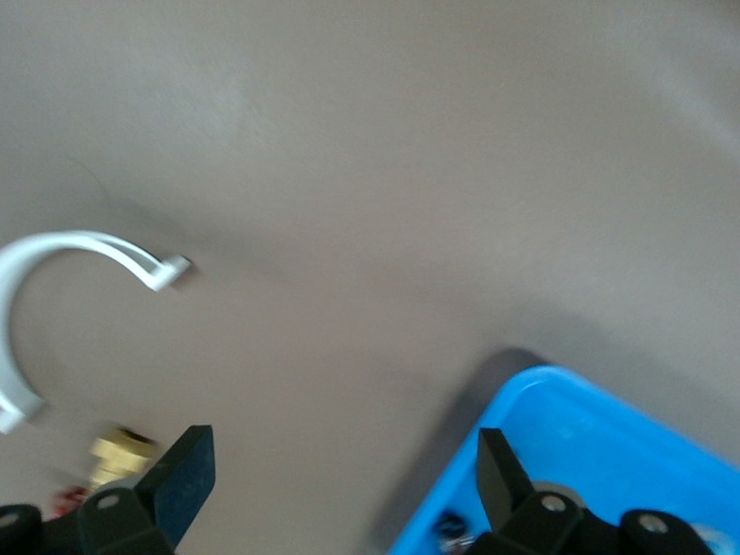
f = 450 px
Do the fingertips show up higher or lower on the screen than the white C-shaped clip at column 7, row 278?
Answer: The fingertips are lower in the camera image.
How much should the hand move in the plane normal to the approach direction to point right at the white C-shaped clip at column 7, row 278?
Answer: Move 10.3 in left and 2.0 in up.
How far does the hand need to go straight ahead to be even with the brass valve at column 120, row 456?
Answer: 7.0 in from the fingertips.
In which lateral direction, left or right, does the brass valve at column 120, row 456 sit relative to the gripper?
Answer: Going by the photo, left.
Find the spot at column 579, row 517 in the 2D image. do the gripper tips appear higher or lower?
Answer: The gripper tips are higher in the 2D image.
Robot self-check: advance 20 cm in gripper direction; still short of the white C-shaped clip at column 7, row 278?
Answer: No.
